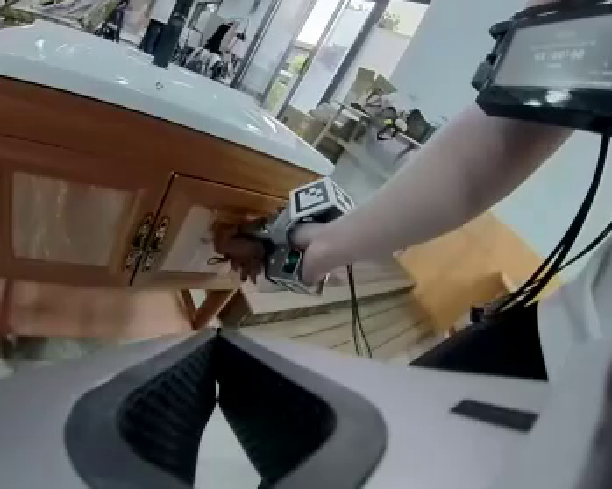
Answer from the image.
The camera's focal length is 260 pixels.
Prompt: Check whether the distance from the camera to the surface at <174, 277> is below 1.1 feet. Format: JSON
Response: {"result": false}

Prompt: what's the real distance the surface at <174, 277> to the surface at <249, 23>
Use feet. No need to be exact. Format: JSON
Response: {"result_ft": 18}

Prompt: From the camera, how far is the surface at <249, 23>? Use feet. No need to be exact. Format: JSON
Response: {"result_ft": 13}

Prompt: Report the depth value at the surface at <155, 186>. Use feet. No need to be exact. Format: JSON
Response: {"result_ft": 1}

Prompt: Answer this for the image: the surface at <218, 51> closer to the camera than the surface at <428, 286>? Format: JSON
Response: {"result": false}

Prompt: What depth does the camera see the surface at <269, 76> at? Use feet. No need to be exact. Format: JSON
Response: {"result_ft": 13}

